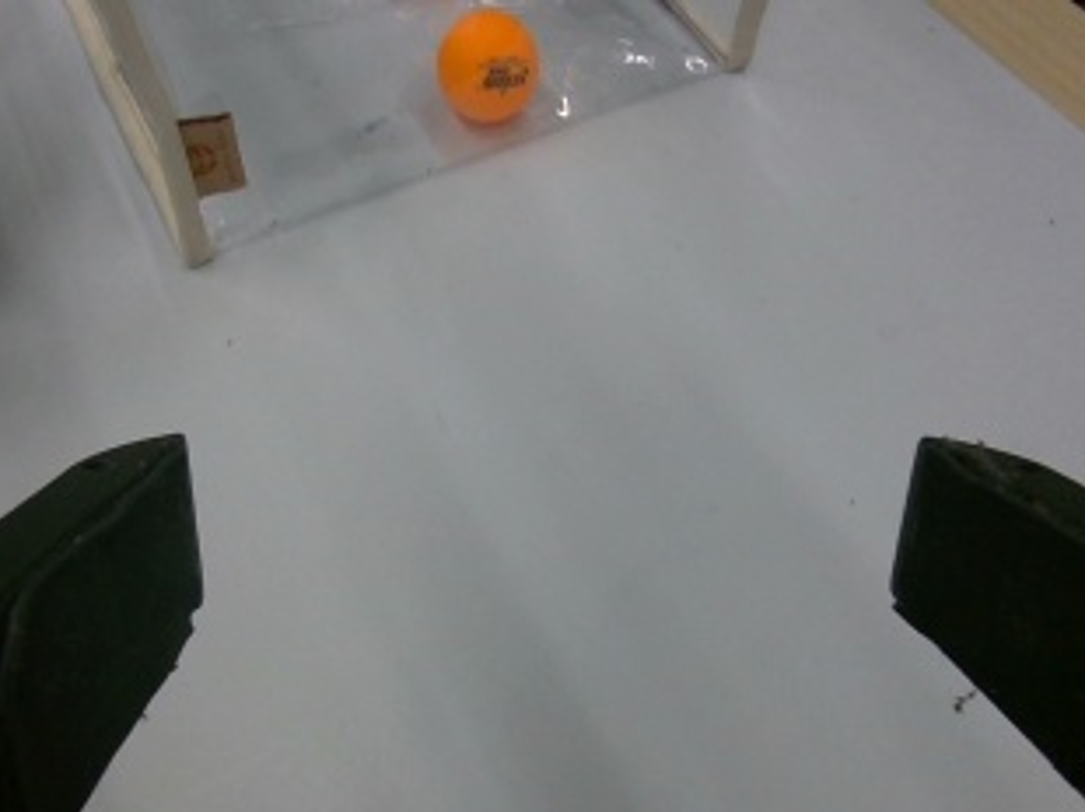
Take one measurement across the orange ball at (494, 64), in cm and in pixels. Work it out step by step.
Real span ≈ 3.8 cm
Endpoints: (439, 64), (537, 64)
Span in pixels = 537 − 439 = 98 px
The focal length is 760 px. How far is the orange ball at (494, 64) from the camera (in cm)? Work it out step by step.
Distance from the camera = focal length × real span / span in pixels = 760 × 3.8 / 98 = 29.5 cm
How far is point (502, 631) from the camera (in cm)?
21.9
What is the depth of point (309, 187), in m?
0.295
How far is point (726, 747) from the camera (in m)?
0.205
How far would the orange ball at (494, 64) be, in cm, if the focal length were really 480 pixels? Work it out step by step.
Distance from the camera = focal length × real span / span in pixels = 480 × 3.8 / 98 = 18.6 cm
